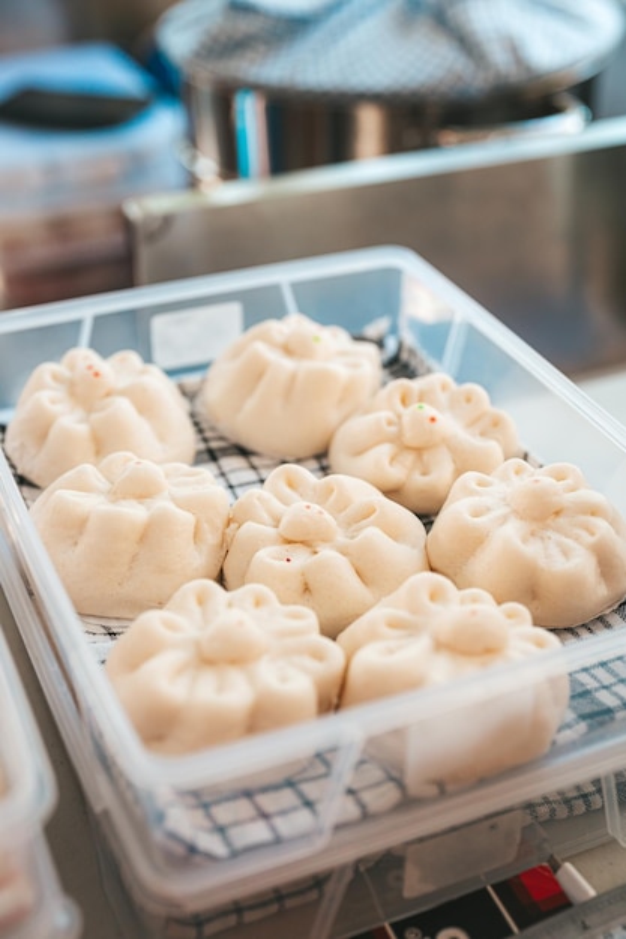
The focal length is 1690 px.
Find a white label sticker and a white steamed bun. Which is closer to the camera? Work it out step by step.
White label sticker: pixel (194, 333), depth ≈ 91.7 cm
White steamed bun: pixel (222, 666), depth ≈ 67.5 cm
Compare the depths: 67.5 < 91.7
Closer: white steamed bun
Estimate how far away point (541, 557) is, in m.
0.748
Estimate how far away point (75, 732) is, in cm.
69.2
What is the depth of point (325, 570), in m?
0.740
